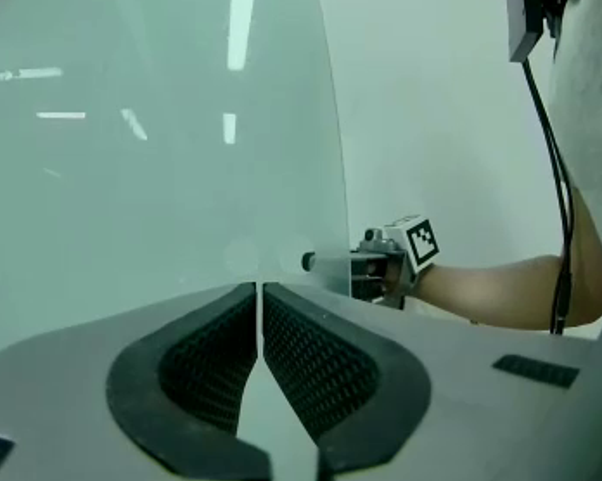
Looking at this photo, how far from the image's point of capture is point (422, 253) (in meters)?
0.369

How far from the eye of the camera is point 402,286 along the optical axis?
1.211 ft

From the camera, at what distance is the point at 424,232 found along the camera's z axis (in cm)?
37.3

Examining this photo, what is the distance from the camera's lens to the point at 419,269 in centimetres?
36.4

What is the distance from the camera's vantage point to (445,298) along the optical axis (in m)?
0.370

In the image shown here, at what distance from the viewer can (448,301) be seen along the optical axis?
36.8cm

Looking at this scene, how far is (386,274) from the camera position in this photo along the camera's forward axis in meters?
0.373
